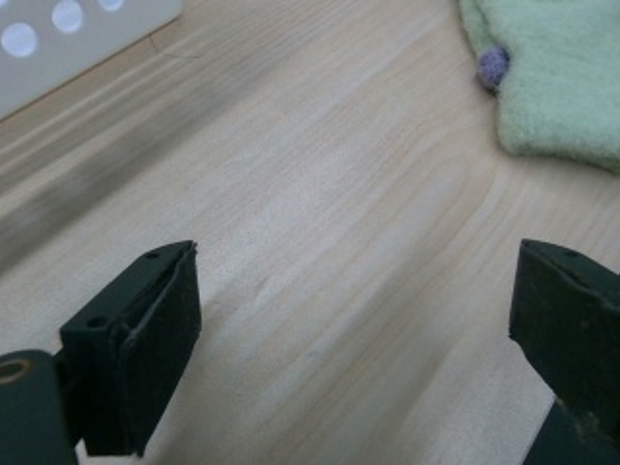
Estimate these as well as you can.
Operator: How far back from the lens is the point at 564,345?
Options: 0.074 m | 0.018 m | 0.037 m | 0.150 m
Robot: 0.074 m
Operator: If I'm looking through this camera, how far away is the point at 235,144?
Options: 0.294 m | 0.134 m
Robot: 0.134 m
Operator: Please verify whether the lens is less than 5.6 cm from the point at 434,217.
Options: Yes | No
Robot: No
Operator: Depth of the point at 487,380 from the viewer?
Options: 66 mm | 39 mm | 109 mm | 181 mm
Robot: 109 mm
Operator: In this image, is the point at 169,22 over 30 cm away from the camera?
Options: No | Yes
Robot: No
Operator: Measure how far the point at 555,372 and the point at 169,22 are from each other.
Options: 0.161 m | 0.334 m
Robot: 0.161 m
